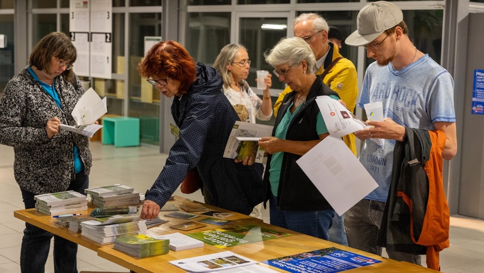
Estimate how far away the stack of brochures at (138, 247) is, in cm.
266.0
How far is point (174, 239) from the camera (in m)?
2.850
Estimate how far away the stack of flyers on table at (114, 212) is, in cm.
325.4
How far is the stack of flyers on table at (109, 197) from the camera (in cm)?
357.8
